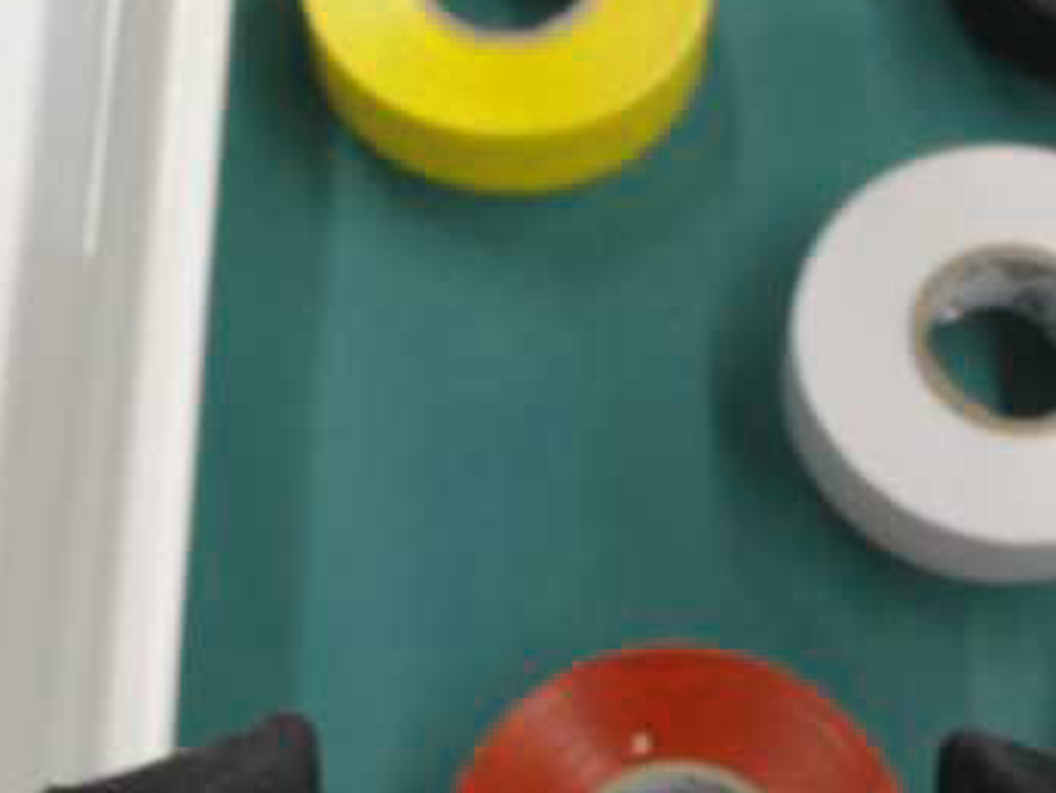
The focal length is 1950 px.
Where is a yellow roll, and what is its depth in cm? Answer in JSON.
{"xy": [543, 108], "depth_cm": 34.4}
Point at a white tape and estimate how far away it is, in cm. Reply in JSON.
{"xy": [971, 491], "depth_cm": 32.4}
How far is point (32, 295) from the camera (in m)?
0.34
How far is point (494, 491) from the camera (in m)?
0.34
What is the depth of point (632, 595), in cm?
33.4
